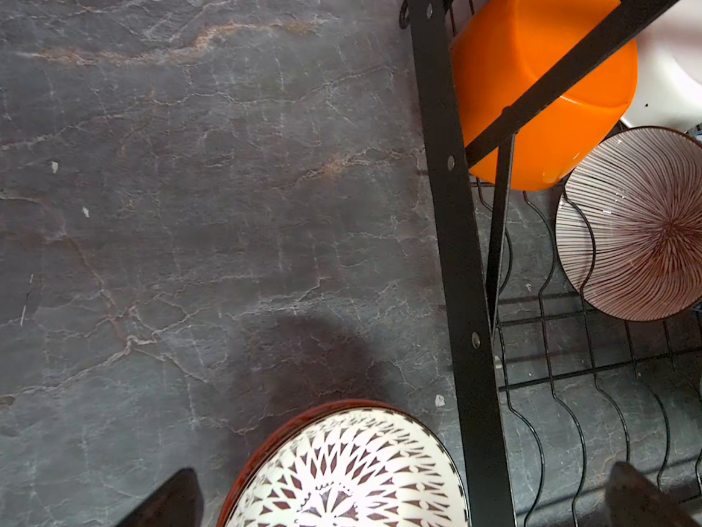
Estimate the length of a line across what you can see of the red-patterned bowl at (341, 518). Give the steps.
Physical span ≈ 11.2 cm
Edges: (222, 510), (467, 510)
Span in pixels = 467 - 222 = 245 px
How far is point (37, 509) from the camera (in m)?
0.20
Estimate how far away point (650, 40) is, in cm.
28.8
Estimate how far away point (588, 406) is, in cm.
29.6
